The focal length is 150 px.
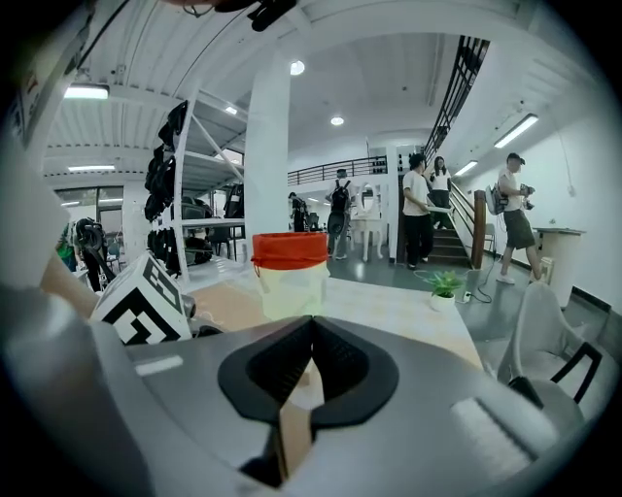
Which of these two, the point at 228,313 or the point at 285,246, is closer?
the point at 285,246

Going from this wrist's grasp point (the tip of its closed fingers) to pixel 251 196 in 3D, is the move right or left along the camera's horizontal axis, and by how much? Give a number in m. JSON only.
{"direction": "left", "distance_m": 0.430}

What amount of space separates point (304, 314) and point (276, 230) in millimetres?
820

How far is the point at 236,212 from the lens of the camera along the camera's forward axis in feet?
3.425

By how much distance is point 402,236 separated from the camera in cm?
222.7

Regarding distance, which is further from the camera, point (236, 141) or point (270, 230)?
point (236, 141)

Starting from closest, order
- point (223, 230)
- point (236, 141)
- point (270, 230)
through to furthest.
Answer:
point (270, 230), point (236, 141), point (223, 230)

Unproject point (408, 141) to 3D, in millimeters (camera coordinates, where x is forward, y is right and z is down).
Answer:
(4975, 4139, -4540)

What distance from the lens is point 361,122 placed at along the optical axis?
4868 millimetres

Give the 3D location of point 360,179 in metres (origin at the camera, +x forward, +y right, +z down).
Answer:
(5.677, 1.911, -2.736)

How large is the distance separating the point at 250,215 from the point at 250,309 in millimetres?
773

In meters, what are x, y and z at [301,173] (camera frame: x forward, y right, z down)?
(6.322, -0.576, -3.275)

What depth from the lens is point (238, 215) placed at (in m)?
1.055

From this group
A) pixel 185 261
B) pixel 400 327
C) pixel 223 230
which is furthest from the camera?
pixel 223 230

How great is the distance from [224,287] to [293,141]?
7.316m

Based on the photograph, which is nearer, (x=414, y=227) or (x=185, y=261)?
(x=185, y=261)

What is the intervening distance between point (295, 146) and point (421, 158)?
228.58 inches

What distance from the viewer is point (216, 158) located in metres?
0.802

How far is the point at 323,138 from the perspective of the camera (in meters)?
5.778

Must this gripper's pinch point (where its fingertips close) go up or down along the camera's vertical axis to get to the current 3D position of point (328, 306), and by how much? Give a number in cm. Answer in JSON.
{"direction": "down", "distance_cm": 11.0}

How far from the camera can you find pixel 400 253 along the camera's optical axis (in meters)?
2.275

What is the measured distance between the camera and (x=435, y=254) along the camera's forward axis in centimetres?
220.5

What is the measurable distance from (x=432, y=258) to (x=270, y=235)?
2848 millimetres

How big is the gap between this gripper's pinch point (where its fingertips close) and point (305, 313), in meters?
0.224

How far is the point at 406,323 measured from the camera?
268mm

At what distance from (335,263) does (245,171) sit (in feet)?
6.644

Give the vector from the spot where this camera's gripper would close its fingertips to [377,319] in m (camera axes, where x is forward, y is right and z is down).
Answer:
(0.190, 0.151, 0.119)
